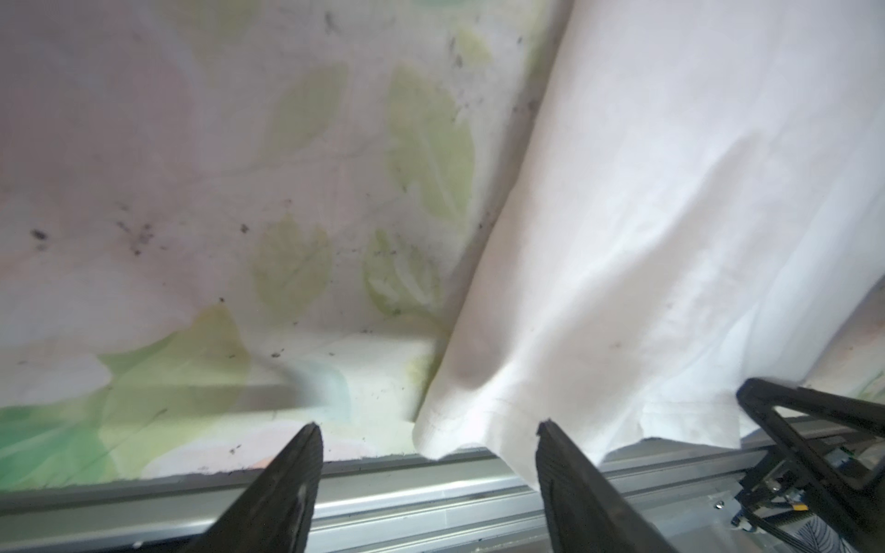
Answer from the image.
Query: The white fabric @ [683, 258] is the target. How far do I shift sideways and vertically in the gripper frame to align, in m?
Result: You'd move 0.093m to the right and 0.040m up.
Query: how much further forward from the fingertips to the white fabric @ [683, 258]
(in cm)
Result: Roughly 3.9cm.
